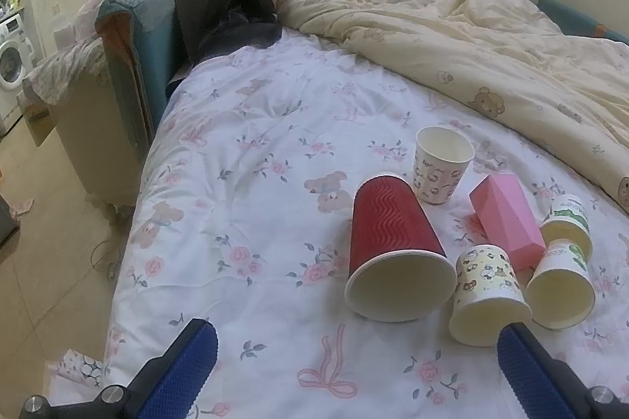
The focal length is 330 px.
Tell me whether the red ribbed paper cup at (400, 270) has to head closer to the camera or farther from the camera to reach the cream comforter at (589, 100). farther
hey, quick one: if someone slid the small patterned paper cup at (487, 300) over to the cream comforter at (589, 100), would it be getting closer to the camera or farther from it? farther
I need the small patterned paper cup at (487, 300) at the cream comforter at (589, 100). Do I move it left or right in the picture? right
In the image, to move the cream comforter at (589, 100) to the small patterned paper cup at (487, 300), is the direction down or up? down
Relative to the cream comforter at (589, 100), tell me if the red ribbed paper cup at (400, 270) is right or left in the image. left
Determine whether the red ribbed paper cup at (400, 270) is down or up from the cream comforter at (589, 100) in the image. down
